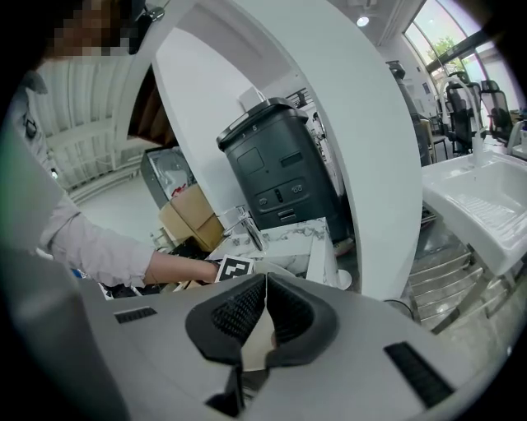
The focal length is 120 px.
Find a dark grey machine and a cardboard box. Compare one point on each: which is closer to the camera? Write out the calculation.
Dark grey machine: pixel (275, 159), depth ≈ 65.6 cm
Cardboard box: pixel (187, 215), depth ≈ 76.4 cm
Compare the depths: 65.6 < 76.4
Closer to the camera: dark grey machine
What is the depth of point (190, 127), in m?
0.771
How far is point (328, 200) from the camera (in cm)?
67.3
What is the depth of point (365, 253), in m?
0.345
